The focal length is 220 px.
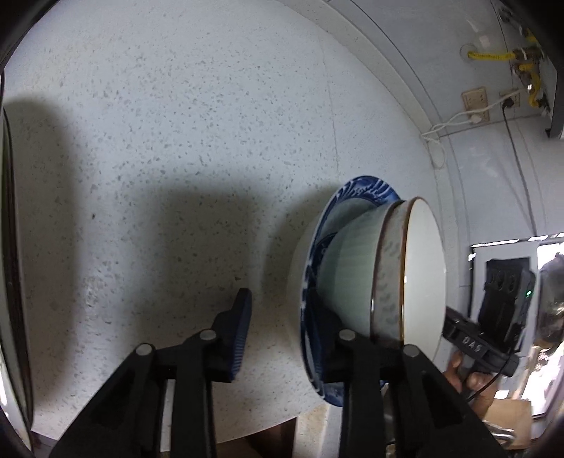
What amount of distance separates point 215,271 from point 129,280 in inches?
1.85

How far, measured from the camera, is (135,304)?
84mm

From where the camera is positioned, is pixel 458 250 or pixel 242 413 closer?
pixel 242 413

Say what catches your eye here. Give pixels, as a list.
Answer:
- yellow gas hose [494, 55]

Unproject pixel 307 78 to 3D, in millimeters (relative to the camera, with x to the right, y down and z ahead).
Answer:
(28, -165, 178)

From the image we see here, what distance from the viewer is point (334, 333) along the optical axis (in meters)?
0.07

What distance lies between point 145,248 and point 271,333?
0.09 metres

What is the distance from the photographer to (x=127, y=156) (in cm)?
8.8

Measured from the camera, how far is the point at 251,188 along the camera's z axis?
13.0 cm

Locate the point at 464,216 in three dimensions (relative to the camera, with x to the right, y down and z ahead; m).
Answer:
(0.592, -0.068, 0.502)

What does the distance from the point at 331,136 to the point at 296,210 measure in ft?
0.30

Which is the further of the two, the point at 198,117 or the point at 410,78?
the point at 410,78

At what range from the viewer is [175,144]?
105mm

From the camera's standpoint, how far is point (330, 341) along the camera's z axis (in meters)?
0.07

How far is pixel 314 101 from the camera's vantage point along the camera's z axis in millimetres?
178

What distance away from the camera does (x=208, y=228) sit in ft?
0.37

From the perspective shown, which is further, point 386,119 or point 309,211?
point 386,119

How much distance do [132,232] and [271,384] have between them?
0.414 feet
